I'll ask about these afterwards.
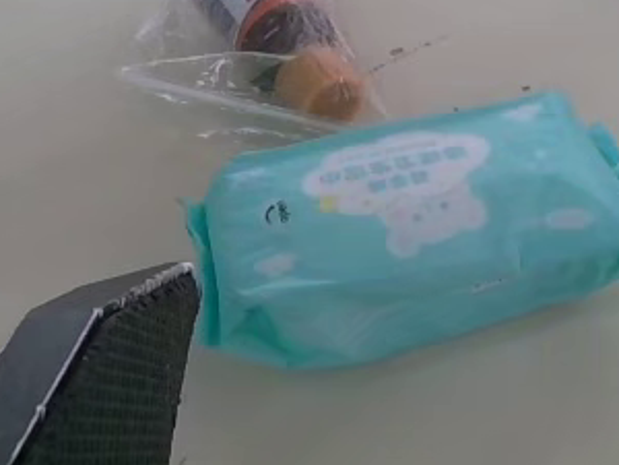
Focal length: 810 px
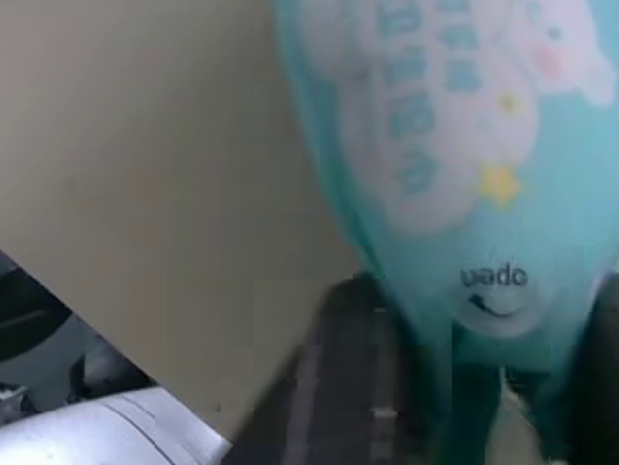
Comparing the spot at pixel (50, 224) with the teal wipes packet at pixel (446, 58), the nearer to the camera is the teal wipes packet at pixel (446, 58).
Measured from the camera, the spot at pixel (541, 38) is 0.08 m away.
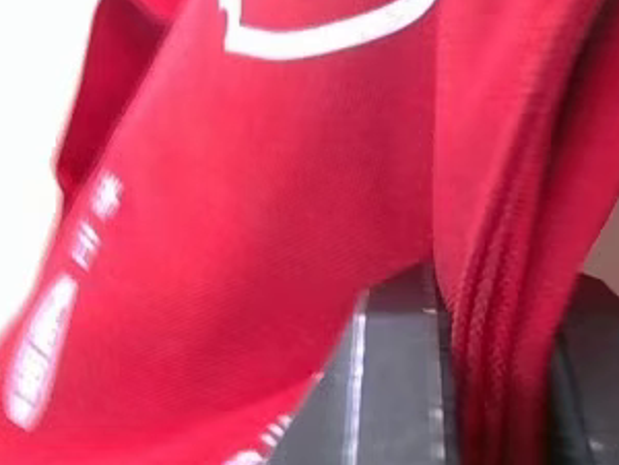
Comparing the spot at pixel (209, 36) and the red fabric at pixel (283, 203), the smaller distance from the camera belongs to the red fabric at pixel (283, 203).
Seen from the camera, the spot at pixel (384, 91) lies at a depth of 0.11 m.
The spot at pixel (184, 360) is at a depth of 0.13 m.
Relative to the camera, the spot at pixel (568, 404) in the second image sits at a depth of 0.08 m.
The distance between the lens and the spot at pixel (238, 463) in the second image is 0.06 m.
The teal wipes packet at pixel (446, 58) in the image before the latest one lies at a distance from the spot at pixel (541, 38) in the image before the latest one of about 0.01 m.
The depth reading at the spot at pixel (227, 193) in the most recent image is 0.12 m.
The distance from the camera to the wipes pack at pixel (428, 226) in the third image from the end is 0.16 m.
